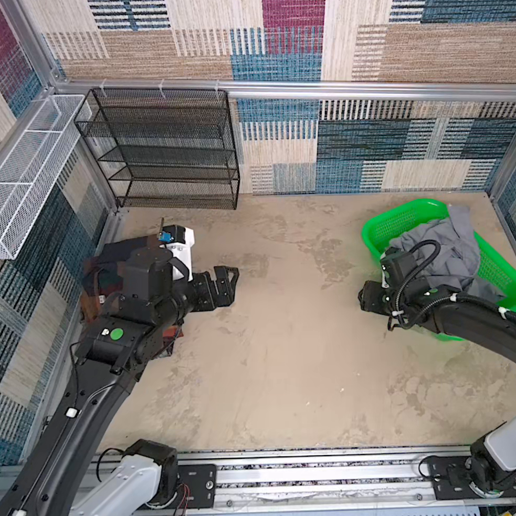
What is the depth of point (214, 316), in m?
0.981
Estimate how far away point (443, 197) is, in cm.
124.9
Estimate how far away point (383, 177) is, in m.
1.237
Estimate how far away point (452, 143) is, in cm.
114.4
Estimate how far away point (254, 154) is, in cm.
116.1
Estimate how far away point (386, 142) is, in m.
1.140
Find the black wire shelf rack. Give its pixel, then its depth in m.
(190, 160), 1.168 m
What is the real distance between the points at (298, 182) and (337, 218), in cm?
16.9
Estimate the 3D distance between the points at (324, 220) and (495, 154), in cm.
53.9
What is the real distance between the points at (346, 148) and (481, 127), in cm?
37.0
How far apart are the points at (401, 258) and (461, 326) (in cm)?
16.5
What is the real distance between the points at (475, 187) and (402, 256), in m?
0.691
